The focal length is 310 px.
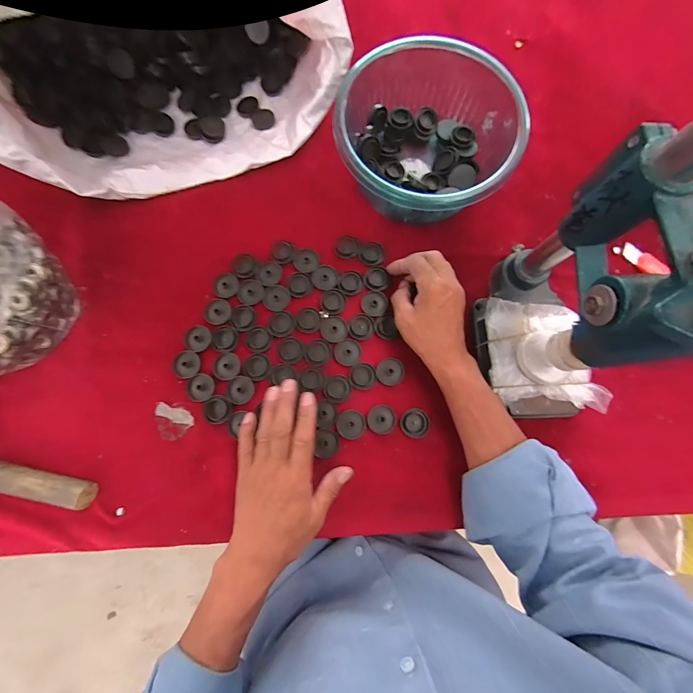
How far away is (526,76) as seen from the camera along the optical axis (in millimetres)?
463

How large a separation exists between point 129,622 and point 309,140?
1.396 meters

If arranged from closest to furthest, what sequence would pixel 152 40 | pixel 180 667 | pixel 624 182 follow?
pixel 624 182 → pixel 180 667 → pixel 152 40

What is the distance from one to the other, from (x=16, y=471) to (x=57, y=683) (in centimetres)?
119.6

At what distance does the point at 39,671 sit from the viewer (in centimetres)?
93.8

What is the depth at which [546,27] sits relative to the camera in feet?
1.560

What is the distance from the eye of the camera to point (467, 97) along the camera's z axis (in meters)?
0.399

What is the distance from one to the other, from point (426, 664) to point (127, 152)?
657 mm

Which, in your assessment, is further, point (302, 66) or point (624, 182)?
point (302, 66)

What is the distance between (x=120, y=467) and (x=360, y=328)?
1.070ft

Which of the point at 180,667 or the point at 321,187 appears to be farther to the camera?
the point at 321,187

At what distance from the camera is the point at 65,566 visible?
925 mm

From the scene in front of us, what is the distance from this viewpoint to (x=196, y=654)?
261 mm

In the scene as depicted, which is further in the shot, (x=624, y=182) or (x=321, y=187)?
(x=321, y=187)

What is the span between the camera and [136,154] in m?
0.428

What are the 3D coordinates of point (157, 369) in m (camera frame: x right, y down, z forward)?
(-0.233, 0.028, 0.382)

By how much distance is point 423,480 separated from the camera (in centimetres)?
35.9

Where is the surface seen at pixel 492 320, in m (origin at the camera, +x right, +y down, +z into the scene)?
(0.167, -0.030, 0.354)

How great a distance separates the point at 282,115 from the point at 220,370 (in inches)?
14.34

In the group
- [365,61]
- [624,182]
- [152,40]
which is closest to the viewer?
[624,182]

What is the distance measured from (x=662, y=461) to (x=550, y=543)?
0.198m

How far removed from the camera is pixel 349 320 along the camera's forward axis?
0.387 metres

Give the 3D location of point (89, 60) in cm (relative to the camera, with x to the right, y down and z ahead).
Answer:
(-34.1, -37.9, 41.1)
